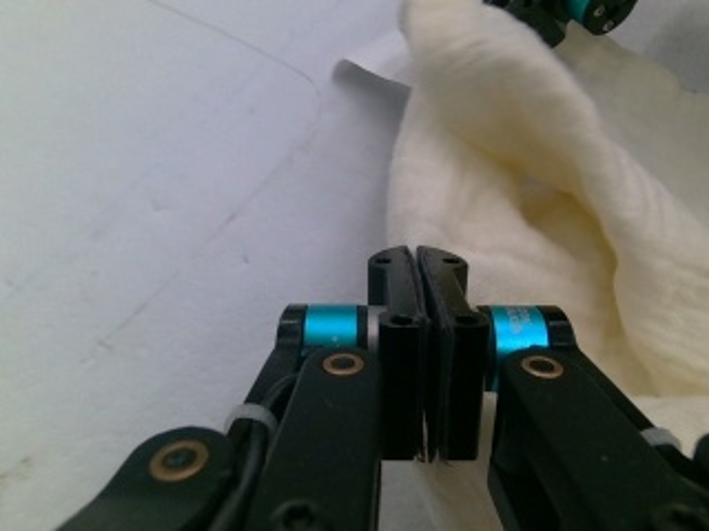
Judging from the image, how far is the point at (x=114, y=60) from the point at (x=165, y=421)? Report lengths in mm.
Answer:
155 mm
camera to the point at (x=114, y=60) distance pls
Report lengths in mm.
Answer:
200 mm
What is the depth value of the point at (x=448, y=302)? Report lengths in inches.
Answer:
3.3 in
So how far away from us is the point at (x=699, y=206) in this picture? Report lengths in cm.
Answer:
16.9 cm
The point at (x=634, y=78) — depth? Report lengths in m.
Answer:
0.196 m
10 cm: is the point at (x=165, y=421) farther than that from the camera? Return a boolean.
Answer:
True
